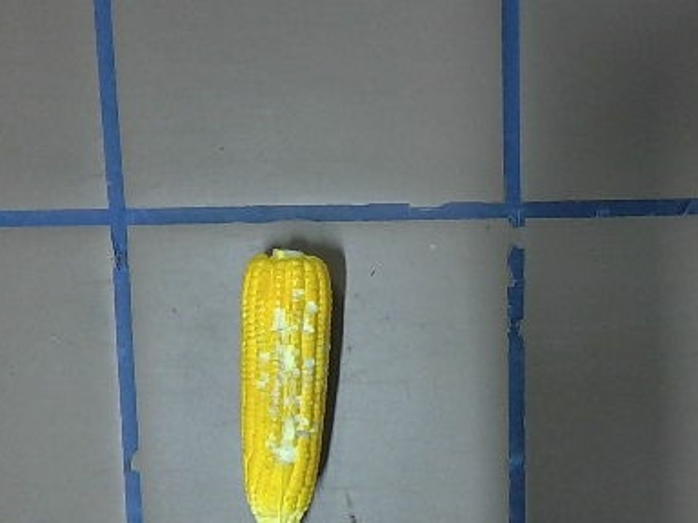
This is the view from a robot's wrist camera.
**I want to know how far the point at <368, 380> is from the camera. Report lengths in mm. Roughly is fine. Digits only.**
522

**What's the camera's distance to the point at <228, 462> (mm)? Roughly is fine. Digits only.**
539

**The point at <273, 138> is how far from the camera (mm)? Roughly is fine. Digits only.**
510

**What's the depth of the point at <358, 109> in this frame (mm)? Roughly is fine. Digits only.**
502

**depth of the point at <429, 202>
Report lengths in mm. Roughly is fine. Digits only.**
504

**how far the point at <368, 380> from the point at <273, 138>
Report lengths in mm. Roughly is fine. Digits only.**
158

**the depth at the point at <431, 329> (mm)? Roughly is fine. Digits only.**
514

